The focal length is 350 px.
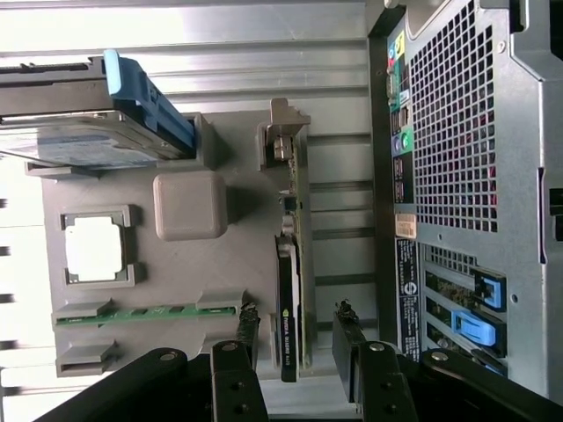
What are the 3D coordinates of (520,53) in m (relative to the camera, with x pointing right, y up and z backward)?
(0.098, 0.066, -0.140)

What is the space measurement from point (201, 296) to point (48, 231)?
0.137 metres

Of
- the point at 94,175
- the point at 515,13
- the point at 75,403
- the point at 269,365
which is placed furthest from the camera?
the point at 269,365

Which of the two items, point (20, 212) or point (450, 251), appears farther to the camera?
point (20, 212)

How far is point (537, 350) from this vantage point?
0.435ft

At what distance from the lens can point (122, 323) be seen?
0.287 meters

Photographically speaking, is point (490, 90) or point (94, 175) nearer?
point (490, 90)

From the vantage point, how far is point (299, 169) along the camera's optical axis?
21.2 centimetres

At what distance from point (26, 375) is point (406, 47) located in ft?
1.316

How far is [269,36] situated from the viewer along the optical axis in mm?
289

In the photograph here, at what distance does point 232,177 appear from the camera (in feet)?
0.941

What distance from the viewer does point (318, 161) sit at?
11.52 inches

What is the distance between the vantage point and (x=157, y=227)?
0.147 meters

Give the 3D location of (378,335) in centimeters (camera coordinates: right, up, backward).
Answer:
(8.3, -10.2, -29.2)

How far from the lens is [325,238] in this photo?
295 millimetres

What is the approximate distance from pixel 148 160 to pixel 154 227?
63 millimetres

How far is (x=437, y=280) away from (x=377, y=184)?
0.086m

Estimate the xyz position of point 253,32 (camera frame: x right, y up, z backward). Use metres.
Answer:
(-0.023, 0.153, -0.288)

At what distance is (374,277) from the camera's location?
29.5 centimetres

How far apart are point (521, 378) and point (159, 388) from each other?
0.144 metres

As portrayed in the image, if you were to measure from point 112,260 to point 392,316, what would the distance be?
230 mm

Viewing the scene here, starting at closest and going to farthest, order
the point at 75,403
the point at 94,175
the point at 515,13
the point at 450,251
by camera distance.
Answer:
1. the point at 75,403
2. the point at 515,13
3. the point at 450,251
4. the point at 94,175

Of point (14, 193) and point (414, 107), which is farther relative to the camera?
point (14, 193)
